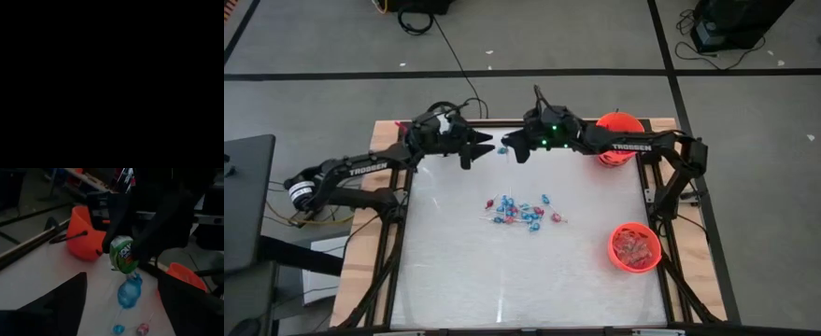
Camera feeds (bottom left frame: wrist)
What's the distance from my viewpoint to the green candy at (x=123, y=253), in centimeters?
13.1
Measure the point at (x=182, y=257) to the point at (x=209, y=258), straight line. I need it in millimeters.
1621
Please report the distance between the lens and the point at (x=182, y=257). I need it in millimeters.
3739
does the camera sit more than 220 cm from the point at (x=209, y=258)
Yes.
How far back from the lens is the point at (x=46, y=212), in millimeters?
2549
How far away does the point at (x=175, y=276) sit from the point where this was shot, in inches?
20.7
